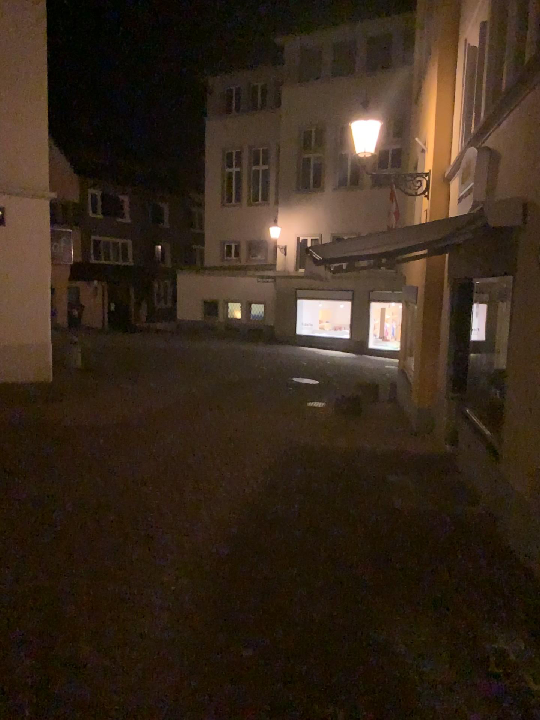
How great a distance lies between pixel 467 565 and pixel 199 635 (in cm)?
190

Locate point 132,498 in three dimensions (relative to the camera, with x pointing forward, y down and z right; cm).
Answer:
(496, 120, -113)

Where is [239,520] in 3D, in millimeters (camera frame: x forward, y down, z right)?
(4773, 1335, -237)

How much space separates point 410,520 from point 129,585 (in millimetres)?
2348

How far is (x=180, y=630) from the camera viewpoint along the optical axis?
3.09 meters

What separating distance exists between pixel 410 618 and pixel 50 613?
1906 millimetres

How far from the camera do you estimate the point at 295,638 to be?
3039 millimetres

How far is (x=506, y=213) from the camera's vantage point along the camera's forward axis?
4566mm

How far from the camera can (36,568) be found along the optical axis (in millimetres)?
3602

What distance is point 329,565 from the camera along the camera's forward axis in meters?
3.97

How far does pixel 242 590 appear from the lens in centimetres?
359

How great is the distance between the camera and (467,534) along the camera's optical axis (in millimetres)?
4527

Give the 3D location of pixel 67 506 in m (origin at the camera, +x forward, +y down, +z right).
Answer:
(4.62, 1.18, -1.55)

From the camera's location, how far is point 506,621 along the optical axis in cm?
324

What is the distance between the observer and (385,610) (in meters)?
3.35
